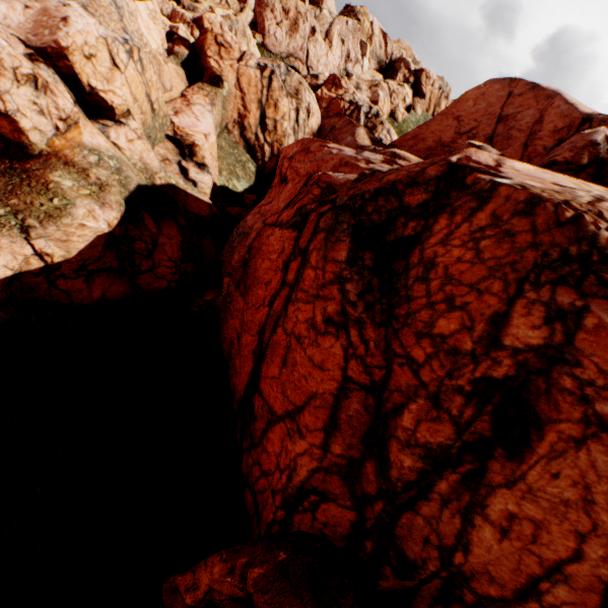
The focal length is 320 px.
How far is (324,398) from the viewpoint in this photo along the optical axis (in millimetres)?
8503

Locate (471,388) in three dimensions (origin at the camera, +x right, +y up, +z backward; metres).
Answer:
(3.50, -1.77, -6.78)

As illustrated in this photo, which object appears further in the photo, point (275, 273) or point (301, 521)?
point (275, 273)

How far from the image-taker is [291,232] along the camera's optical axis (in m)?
11.4

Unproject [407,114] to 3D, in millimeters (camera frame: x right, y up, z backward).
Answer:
(17647, 32297, -55547)

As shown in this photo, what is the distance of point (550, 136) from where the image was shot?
79.3ft

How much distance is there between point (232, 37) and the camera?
27035 millimetres

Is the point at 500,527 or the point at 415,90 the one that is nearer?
the point at 500,527

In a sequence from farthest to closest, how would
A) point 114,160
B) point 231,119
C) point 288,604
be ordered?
point 231,119 → point 114,160 → point 288,604

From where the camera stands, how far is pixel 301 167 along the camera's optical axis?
1417 centimetres

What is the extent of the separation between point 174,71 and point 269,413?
2693 cm

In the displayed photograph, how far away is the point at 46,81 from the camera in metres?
12.6

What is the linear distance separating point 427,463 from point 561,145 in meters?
22.3

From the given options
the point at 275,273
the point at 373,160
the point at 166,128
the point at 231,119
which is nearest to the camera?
the point at 275,273

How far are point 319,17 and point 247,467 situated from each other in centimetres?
5024

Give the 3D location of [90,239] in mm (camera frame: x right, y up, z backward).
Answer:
(-8268, 2510, -12603)

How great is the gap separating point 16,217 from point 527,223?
1579 cm

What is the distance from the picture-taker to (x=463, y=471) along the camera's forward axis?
727 centimetres

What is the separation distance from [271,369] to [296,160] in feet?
31.1

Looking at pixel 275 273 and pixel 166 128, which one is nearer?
pixel 275 273

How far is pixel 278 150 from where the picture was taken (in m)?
28.2

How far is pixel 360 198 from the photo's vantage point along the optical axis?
385 inches

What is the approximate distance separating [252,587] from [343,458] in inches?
131
